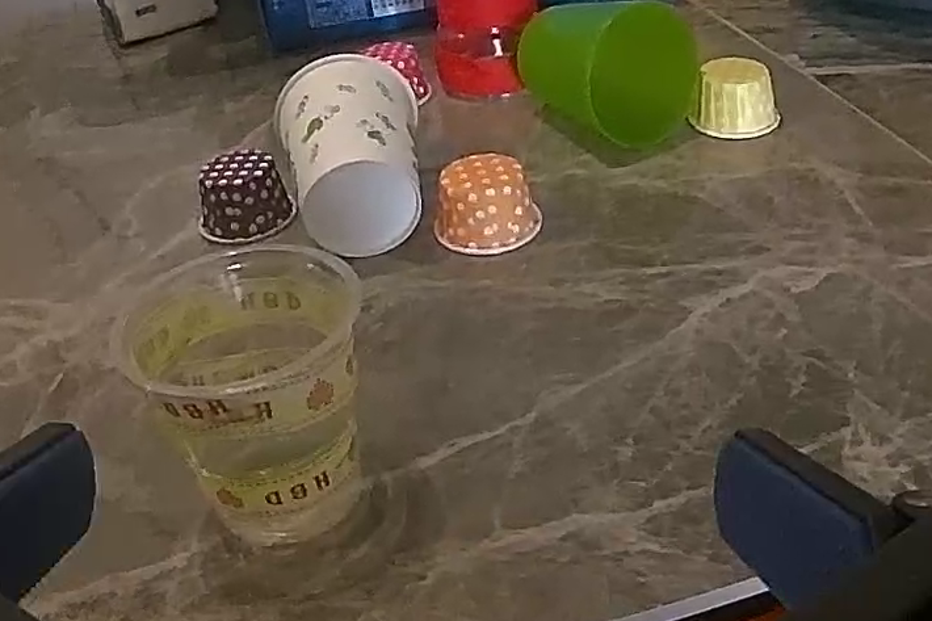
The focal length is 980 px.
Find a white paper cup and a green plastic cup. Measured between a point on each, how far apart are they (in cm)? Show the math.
White paper cup: pixel (348, 113), depth ≈ 43.5 cm
Green plastic cup: pixel (617, 71), depth ≈ 47.7 cm
Gap in the image plane ≈ 13.3 cm
Depth gap = 47.7 - 43.5 = 4.2 cm
Straight-line distance = sqrt(gap in the image plane^2 + depth gap^2) = sqrt(13.3^2 + 4.2^2) = 13.9 cm
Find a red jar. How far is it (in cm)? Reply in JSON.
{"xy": [486, 5], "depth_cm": 55.0}
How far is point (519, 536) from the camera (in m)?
0.29
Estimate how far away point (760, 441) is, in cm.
12.1
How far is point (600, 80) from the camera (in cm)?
47.3
